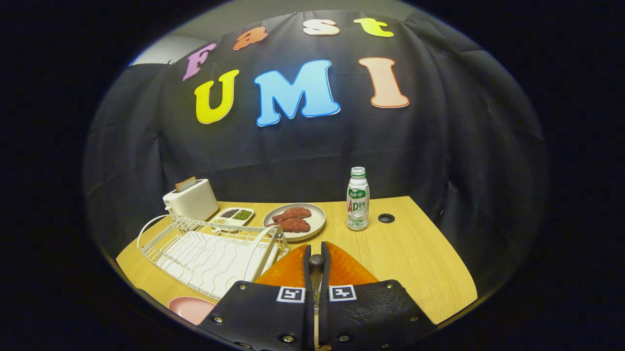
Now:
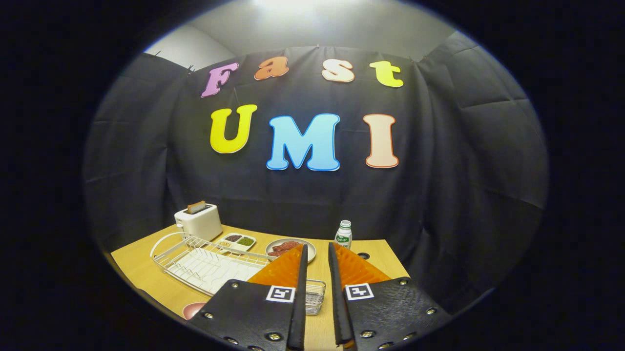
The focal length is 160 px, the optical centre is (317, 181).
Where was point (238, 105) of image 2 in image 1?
[219, 75]
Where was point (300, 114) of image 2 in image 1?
[286, 67]
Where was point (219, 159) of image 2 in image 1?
[207, 131]
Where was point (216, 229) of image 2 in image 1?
[210, 207]
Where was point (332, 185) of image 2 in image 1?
[336, 131]
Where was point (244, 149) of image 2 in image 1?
[231, 113]
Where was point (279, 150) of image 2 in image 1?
[268, 104]
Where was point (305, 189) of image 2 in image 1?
[304, 143]
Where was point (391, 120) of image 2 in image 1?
[390, 62]
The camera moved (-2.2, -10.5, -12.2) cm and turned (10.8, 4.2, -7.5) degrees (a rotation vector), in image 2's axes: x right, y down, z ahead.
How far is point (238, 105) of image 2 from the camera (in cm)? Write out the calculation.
In image 1: (219, 75)
Lens distortion: too large to triangulate
Estimated depth ≈ 72.2 cm
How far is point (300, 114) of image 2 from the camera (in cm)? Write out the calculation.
In image 1: (286, 67)
Lens distortion: too large to triangulate
Estimated depth ≈ 71.0 cm
